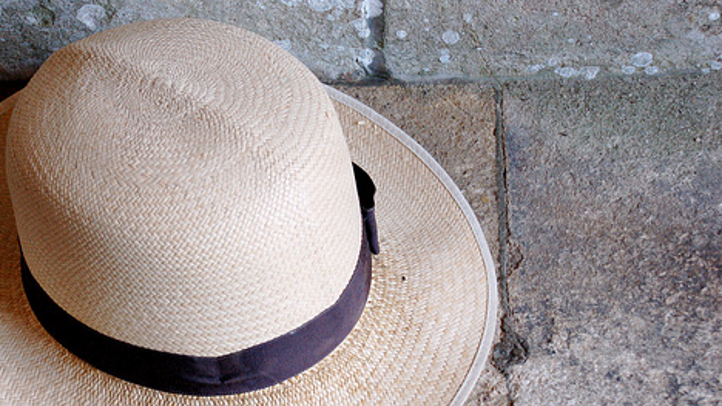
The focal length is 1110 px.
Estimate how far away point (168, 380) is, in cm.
57.3
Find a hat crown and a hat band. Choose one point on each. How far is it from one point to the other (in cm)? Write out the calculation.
Hat crown: pixel (182, 187), depth ≈ 52.0 cm
Hat band: pixel (227, 365), depth ≈ 56.2 cm
Difference in the image plane ≈ 9.1 cm
Depth difference = 56.2 - 52.0 = 4.2 cm
Distance = √(difference in the image plane² + depth difference²) = √(9.1² + 4.2²) = 10.0 cm
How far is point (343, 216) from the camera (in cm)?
56.1
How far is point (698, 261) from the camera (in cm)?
70.5
